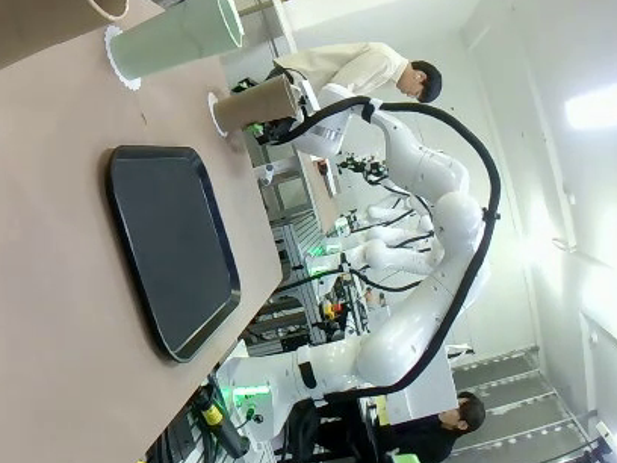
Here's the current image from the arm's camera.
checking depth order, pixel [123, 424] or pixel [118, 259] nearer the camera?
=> pixel [123, 424]
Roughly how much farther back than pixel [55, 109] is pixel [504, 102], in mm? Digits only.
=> 4720
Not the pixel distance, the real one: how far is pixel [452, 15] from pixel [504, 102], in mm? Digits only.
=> 986
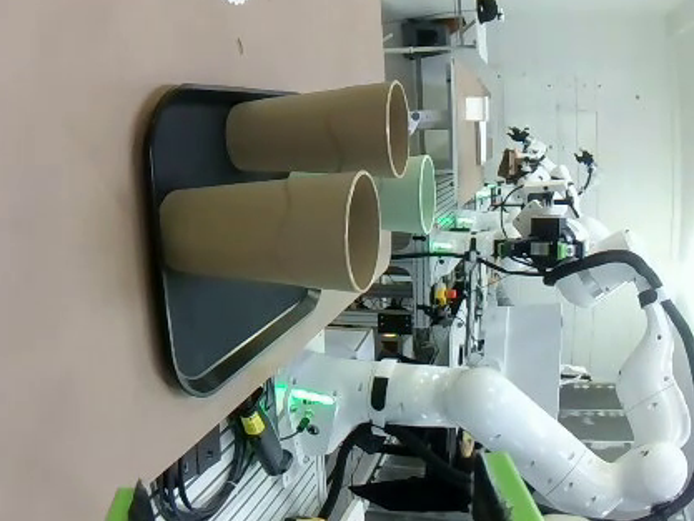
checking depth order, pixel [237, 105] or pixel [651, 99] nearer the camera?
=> pixel [237, 105]
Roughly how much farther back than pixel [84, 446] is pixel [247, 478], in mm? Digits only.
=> 534
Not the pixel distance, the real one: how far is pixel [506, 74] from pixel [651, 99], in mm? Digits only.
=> 1247
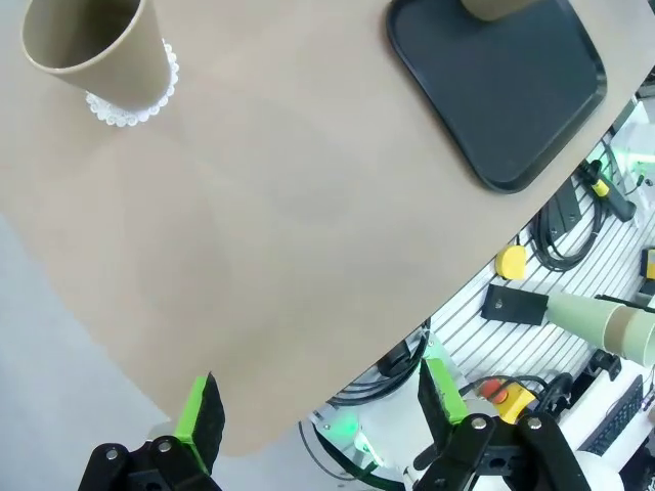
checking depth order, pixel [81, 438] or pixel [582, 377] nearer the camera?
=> pixel [582, 377]
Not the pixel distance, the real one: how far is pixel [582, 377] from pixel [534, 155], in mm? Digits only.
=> 566
